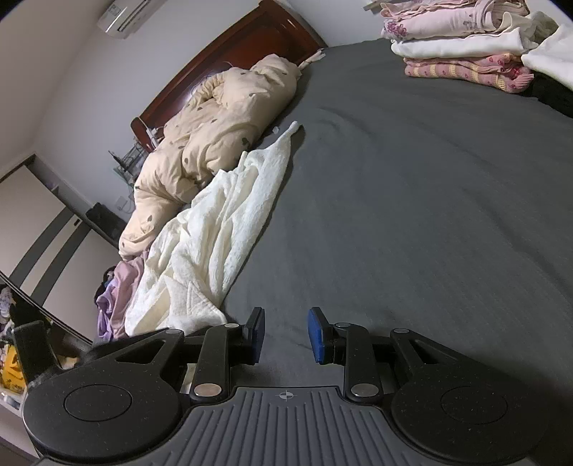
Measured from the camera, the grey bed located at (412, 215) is 22 cm away.
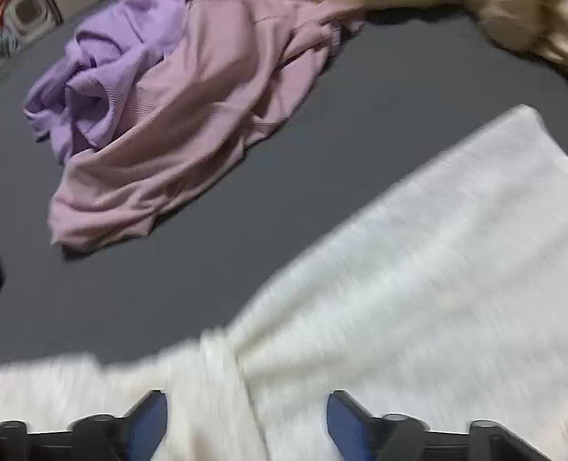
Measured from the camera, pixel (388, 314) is 23 cm away.
